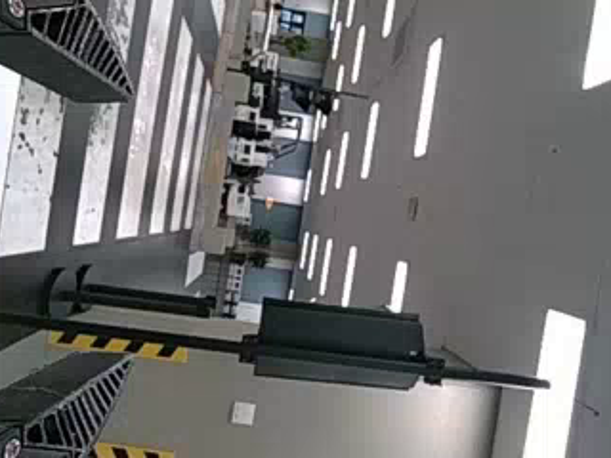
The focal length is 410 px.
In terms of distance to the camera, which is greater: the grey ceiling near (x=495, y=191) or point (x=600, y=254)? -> The grey ceiling near (x=495, y=191).
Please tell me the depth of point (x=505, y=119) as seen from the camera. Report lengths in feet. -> 9.6ft.
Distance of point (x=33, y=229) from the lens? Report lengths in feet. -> 6.4ft.
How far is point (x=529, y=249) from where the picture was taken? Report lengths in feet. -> 8.1ft.
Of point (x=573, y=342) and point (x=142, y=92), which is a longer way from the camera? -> Point (x=142, y=92).
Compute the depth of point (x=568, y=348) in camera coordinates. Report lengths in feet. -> 6.8ft.
